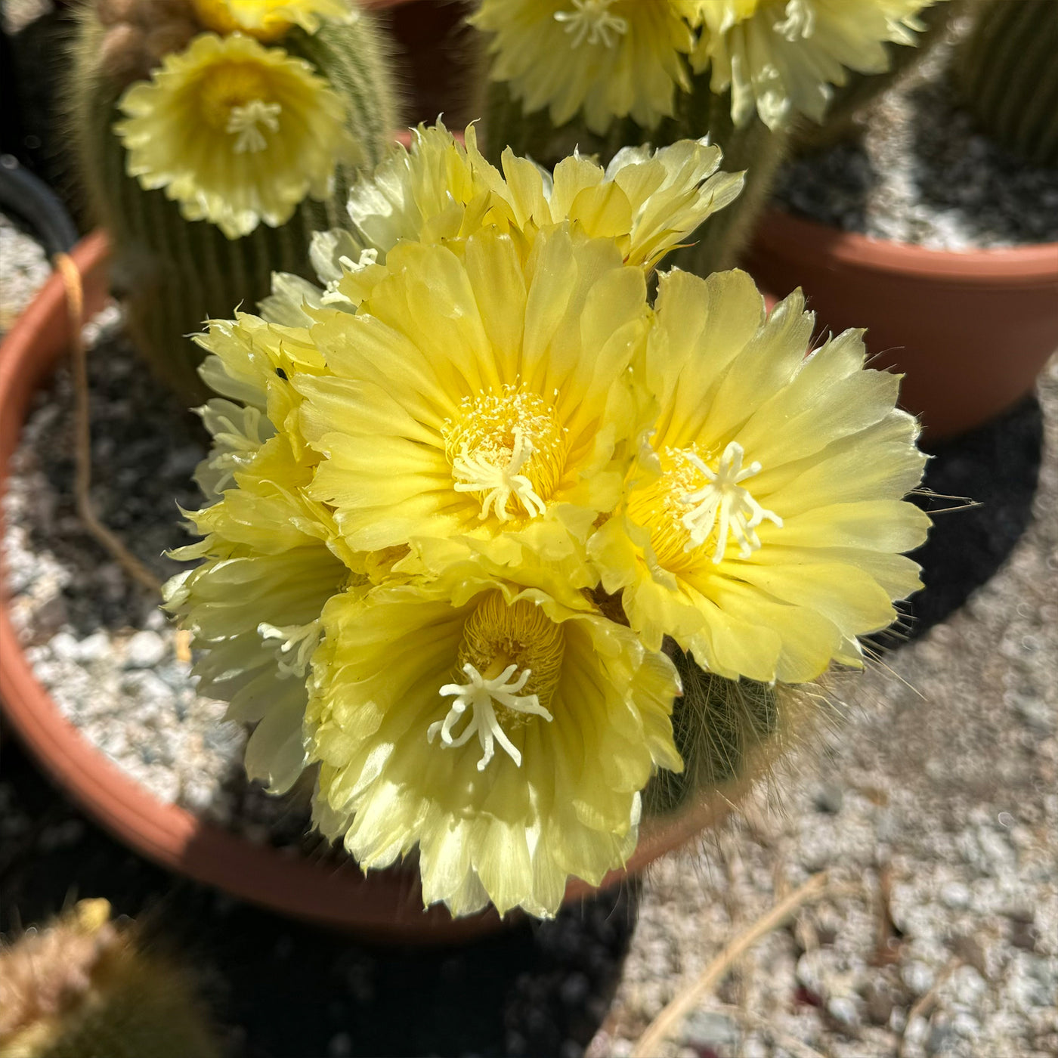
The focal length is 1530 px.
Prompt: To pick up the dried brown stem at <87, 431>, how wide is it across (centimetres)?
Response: 0.3 cm

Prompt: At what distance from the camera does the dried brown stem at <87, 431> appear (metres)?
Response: 0.333 m

